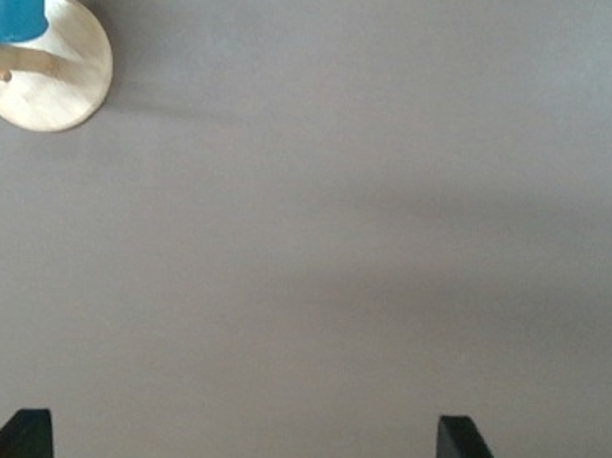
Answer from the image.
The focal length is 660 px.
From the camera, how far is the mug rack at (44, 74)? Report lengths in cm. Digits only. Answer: 60.1
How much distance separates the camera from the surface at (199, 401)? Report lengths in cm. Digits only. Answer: 68.4
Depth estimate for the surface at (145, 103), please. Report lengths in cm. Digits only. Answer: 62.0
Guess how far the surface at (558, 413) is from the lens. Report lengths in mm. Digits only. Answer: 693
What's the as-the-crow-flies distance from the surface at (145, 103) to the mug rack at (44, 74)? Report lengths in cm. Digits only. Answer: 9.7
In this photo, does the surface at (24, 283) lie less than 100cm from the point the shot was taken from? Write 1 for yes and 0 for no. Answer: 1
